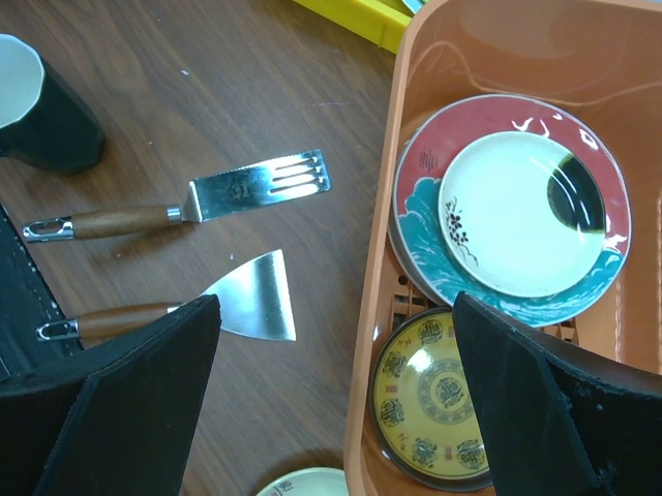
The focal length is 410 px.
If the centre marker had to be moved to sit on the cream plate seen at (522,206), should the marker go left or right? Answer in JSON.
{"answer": "right"}
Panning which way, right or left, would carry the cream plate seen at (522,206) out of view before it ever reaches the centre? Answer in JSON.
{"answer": "left"}
